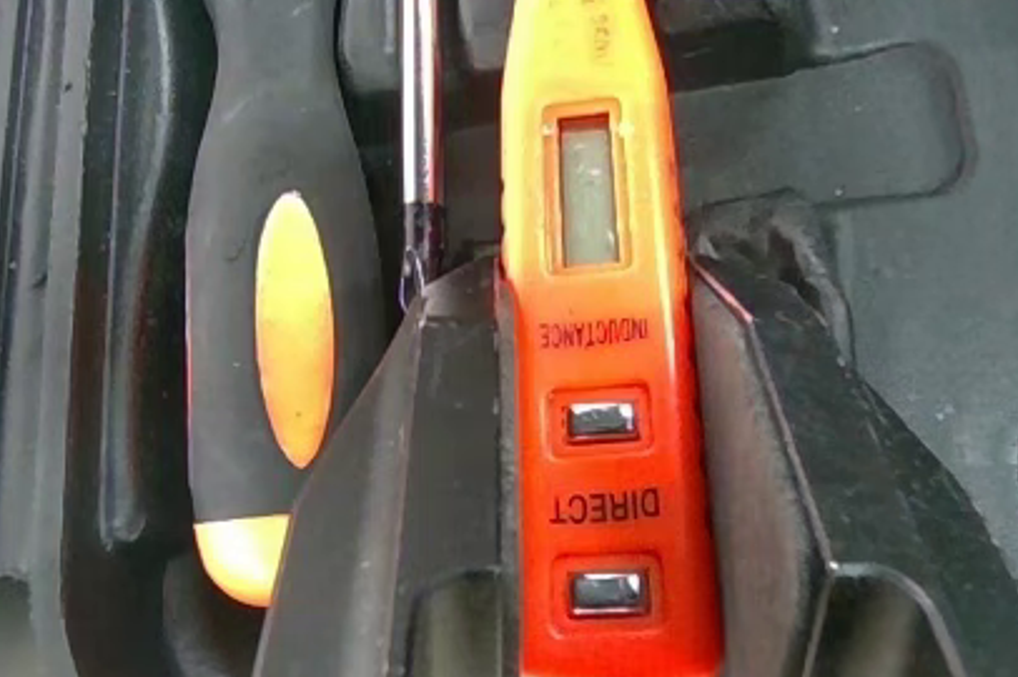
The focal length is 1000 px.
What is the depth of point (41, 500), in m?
0.107
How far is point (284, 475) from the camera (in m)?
0.105
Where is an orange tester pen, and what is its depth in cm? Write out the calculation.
Position in the image: (580, 239)
Opposite edges: (501, 248), (682, 240)
Span in pixels = √((682 - 501)² + (248 - 240)²) = 181 px
Actual span ≈ 1.7 cm
Depth = focal length · actual span / span in pixels = 1000 · 1.7 / 181 = 9.4 cm
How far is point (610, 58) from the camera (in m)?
0.101
